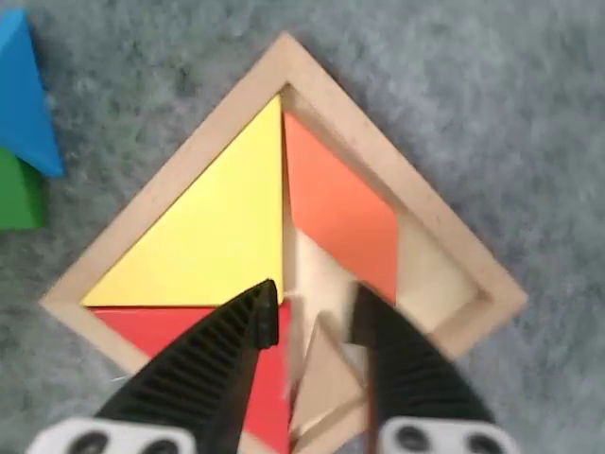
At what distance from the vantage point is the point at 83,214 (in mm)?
145

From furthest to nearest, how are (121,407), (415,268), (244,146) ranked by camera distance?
(415,268), (244,146), (121,407)

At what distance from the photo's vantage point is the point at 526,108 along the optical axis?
0.139 meters

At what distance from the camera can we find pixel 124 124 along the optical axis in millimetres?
136

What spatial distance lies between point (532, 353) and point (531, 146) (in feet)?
0.272

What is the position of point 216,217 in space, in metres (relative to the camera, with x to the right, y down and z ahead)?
(-0.030, -0.003, 0.137)

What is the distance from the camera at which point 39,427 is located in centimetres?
17.3

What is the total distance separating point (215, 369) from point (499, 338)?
12.2 centimetres

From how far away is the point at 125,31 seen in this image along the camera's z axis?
0.418 ft

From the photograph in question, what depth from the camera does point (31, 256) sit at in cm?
14.8

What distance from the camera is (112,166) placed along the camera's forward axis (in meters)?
0.140

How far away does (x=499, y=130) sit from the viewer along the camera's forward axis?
141mm

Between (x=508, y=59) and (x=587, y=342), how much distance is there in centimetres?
11.5

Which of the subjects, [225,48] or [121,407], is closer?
[121,407]

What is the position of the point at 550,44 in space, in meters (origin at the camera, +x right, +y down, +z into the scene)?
(0.074, -0.057, 0.133)

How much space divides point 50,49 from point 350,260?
113 millimetres

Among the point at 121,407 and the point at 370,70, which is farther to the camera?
the point at 370,70

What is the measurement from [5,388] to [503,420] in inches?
7.97

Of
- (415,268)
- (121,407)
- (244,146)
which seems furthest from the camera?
(415,268)

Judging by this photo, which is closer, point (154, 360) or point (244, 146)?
point (154, 360)

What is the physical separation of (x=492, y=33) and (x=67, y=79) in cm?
13.1

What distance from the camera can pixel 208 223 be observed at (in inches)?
5.40

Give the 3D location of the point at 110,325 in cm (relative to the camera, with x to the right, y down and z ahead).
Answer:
(-7.0, 3.4, 14.8)
